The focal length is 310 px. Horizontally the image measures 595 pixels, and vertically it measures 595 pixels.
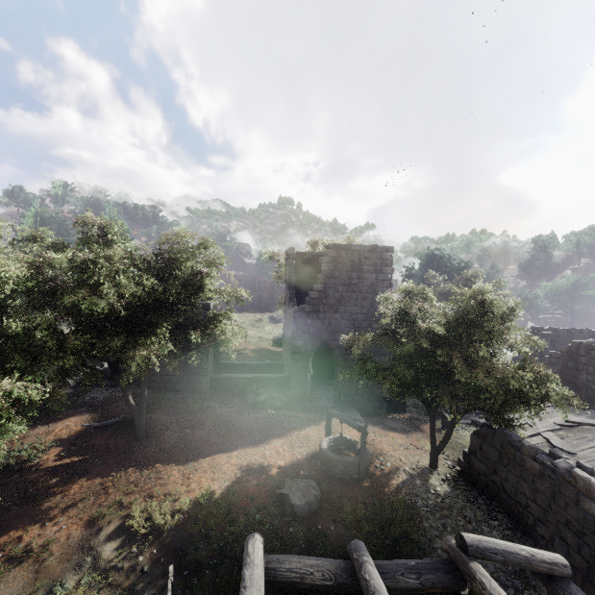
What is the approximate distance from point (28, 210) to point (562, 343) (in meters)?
60.0

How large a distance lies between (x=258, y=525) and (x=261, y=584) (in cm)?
415

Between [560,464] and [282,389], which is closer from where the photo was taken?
[560,464]

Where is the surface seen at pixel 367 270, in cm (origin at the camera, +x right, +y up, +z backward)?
(423, 158, -1851)

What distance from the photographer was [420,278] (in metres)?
43.8

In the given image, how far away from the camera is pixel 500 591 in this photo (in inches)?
218

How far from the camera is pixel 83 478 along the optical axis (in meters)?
10.3

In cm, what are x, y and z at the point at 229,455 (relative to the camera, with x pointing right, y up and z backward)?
(-263, -609, -1184)

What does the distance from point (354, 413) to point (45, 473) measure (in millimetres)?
13700

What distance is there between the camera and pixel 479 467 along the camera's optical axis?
37.9 ft

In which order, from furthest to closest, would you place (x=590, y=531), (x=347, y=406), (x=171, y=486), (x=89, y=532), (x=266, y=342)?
(x=266, y=342)
(x=347, y=406)
(x=171, y=486)
(x=89, y=532)
(x=590, y=531)

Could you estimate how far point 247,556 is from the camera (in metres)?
6.10

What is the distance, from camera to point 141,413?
12.1m

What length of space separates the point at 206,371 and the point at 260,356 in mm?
9941

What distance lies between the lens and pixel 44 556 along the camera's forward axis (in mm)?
7916

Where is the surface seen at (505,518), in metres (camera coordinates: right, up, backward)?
(6.79, -7.25, -10.02)

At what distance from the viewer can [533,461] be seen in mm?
9305

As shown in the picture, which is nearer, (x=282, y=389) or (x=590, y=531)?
(x=590, y=531)

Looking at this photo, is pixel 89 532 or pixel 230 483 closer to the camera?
pixel 89 532

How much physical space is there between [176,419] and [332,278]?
10.9 metres

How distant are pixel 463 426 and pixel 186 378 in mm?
17319

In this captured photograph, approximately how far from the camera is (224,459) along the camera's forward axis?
11.5 meters

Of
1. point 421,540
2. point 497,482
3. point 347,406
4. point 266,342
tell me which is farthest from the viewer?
point 266,342
